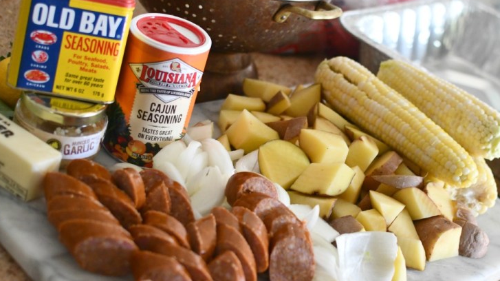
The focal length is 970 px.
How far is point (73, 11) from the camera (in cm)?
68.7
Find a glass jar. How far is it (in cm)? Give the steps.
Pixel: (63, 124)
Edges: (16, 105), (102, 138)
Size in the image = √((102 − 16)² + (138 − 105)²) = 92 px
True size ≈ 6.8 cm
Depth = focal length × true size / size in the image = 970 × 6.8 / 92 = 71.7 cm
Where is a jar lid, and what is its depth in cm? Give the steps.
Pixel: (62, 109)
Edges: (20, 102), (104, 116)
Size in the image = √((104 − 20)² + (116 − 102)²) = 85 px
True size ≈ 6.2 cm
Depth = focal length × true size / size in the image = 970 × 6.2 / 85 = 70.8 cm
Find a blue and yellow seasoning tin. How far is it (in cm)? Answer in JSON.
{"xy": [72, 32], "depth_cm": 69.6}
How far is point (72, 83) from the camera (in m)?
0.71
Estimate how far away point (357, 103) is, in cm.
89.4
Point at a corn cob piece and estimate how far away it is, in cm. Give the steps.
Pixel: (394, 120)
Edges: (320, 65), (474, 180)
Size in the image = √((474 − 320)² + (180 − 65)²) = 192 px
True size ≈ 17.4 cm
Depth = focal length × true size / size in the image = 970 × 17.4 / 192 = 87.9 cm
